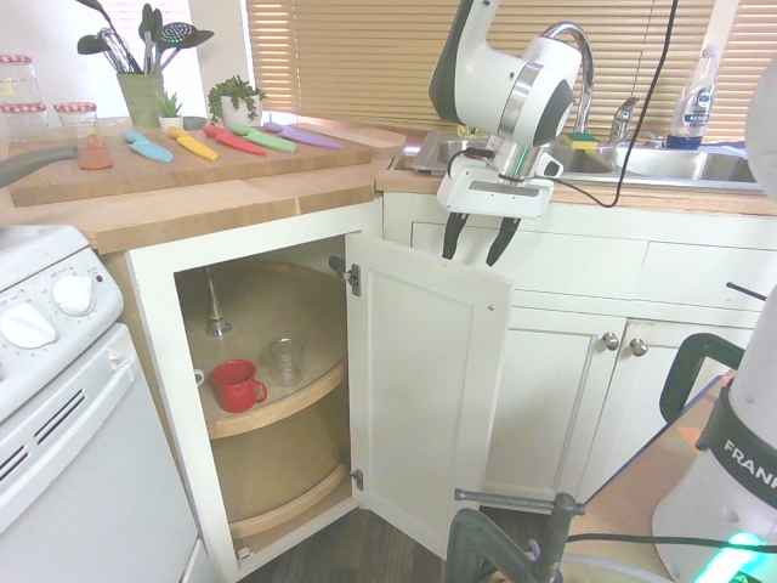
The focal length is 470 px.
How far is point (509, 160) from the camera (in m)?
0.681
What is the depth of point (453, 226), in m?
0.756
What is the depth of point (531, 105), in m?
0.558
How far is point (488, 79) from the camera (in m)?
0.567
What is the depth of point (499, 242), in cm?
80.4
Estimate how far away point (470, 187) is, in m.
0.699
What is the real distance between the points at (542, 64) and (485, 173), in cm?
16.5
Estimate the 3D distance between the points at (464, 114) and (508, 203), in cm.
19.1
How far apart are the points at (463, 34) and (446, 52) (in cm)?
2.9
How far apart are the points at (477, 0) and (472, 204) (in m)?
0.277
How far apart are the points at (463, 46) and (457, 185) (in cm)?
18.7
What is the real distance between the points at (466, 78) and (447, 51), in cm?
3.9
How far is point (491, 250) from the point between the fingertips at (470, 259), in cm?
4.3
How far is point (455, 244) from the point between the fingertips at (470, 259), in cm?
6.1
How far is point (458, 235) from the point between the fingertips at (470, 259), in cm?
7.4
